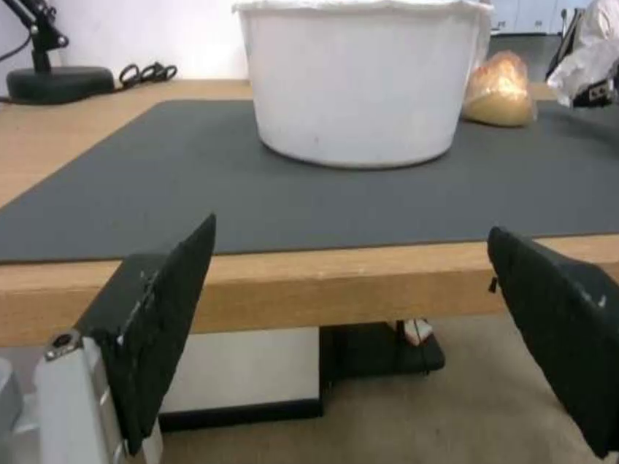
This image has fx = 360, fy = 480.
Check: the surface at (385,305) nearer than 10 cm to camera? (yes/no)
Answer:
no
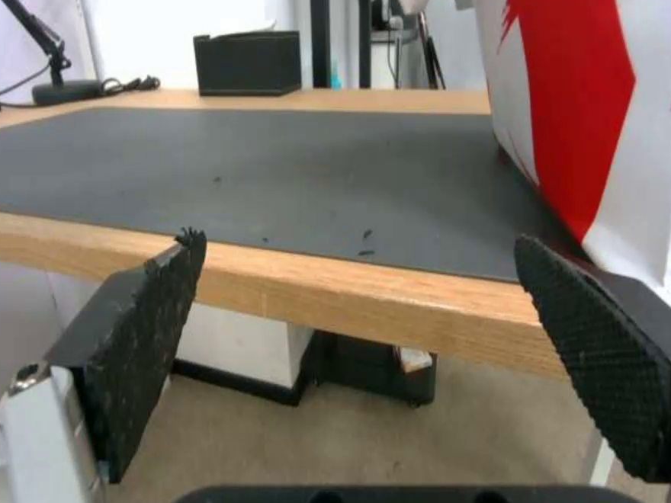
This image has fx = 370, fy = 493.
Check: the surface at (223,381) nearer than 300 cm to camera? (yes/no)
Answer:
yes
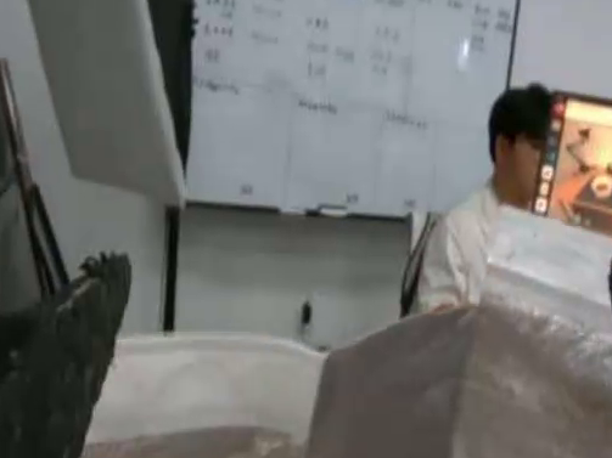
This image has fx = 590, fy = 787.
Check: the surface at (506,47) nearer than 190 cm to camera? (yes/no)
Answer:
no
